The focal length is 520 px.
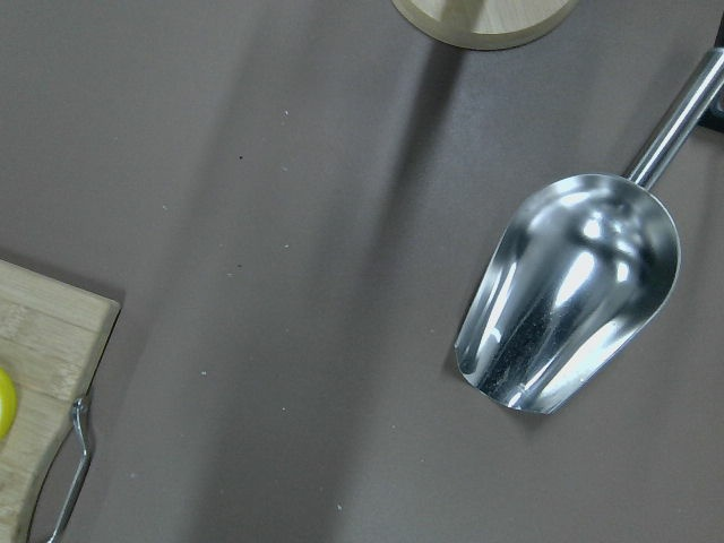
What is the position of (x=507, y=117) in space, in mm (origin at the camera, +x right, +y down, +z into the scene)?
(97, -103, 351)

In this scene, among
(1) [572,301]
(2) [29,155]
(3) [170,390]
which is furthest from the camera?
(2) [29,155]

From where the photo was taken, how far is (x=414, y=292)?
0.34m

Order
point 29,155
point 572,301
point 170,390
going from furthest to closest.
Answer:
point 29,155
point 170,390
point 572,301

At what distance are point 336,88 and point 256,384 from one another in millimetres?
203

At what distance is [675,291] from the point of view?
33.3 cm

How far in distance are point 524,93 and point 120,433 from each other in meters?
0.34

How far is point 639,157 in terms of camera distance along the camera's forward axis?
308mm

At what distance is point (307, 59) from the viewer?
0.36 meters

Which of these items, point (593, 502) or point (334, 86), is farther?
point (334, 86)

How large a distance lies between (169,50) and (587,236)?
11.92 inches

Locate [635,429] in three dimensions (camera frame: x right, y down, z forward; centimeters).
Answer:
(16.8, 9.9, 32.3)

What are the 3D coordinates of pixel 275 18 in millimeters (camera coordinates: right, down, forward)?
(-61, -175, 364)

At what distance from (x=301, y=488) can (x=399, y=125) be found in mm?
242

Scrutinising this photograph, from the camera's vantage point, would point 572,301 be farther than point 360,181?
No

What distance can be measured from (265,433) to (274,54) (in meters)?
0.25

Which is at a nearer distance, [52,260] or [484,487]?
[484,487]

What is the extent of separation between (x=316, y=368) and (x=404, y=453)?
0.08 m

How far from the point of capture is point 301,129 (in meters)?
0.35

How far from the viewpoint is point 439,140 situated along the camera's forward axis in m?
0.35

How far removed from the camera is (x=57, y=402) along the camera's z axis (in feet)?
1.03

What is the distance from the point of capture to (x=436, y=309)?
0.34 m

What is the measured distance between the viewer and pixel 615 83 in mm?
353
